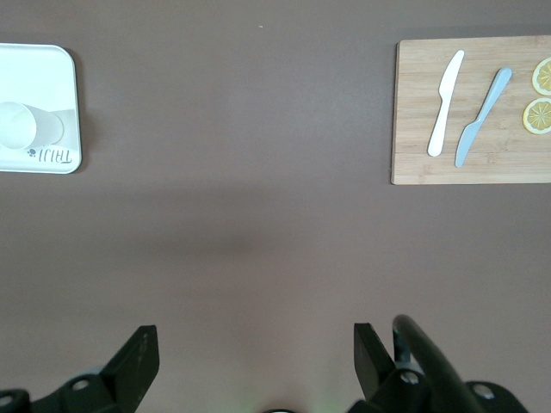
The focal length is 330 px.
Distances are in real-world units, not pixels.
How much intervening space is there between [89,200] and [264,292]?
375mm

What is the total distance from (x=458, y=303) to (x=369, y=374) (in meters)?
0.611

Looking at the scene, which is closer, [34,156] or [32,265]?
[34,156]

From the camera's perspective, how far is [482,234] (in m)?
0.610

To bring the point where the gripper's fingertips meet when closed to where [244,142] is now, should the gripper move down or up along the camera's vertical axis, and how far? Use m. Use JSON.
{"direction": "up", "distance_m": 0.177}

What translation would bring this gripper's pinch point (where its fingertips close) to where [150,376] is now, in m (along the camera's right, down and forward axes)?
(-0.043, 0.012, -0.023)

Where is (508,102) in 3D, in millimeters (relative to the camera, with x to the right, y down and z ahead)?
(389, -177, 555)

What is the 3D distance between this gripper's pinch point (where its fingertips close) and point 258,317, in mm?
519

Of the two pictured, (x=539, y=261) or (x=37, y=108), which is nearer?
(x=37, y=108)

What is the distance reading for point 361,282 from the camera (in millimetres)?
636

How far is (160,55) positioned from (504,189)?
65.1cm

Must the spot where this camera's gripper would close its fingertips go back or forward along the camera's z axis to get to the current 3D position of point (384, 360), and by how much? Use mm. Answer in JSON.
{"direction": "back", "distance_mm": 50}

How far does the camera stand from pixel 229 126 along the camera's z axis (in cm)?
59.0

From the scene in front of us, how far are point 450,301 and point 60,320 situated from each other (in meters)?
0.778

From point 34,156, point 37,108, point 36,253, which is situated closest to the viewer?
point 37,108

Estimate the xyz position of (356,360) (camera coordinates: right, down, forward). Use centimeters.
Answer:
(3.4, 6.6, 14.3)

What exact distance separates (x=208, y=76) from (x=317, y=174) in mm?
255

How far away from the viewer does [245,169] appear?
60.3 centimetres

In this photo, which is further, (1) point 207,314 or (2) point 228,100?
(1) point 207,314

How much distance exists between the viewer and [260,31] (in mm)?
558

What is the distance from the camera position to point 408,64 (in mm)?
550

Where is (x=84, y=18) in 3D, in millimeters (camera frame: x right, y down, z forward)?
(-329, -323, 563)

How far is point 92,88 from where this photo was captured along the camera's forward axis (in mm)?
584

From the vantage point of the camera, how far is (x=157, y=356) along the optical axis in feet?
0.497

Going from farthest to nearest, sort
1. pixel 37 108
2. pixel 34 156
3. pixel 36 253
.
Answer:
pixel 36 253 > pixel 34 156 > pixel 37 108

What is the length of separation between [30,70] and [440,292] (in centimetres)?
84.9

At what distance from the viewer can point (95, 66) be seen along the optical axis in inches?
22.72
